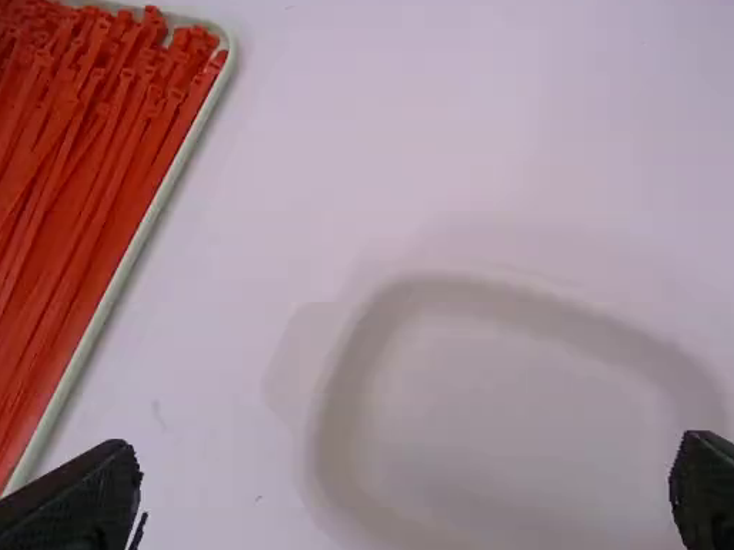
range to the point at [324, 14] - 15.7 inches
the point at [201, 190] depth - 14.1 inches
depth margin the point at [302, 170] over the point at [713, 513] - 10.8 inches
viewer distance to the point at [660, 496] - 10.3 inches
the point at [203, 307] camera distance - 13.0 inches
